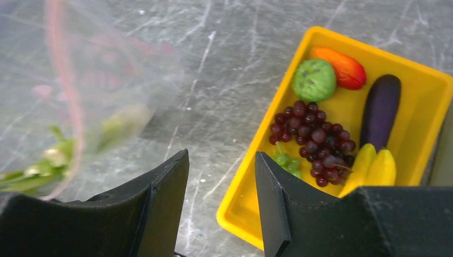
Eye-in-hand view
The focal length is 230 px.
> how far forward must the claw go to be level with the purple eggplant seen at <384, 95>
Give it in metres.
0.209 metres
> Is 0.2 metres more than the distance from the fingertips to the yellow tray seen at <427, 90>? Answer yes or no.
no
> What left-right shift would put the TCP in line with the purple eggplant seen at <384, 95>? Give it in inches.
right by 10.3 inches
